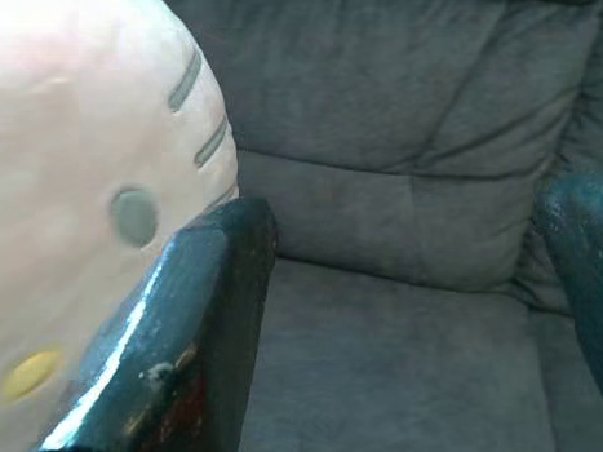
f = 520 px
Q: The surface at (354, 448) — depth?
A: 416 millimetres
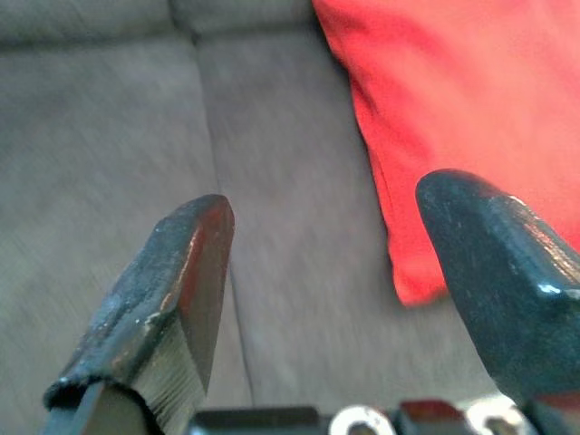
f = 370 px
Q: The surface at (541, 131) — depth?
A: 295 millimetres
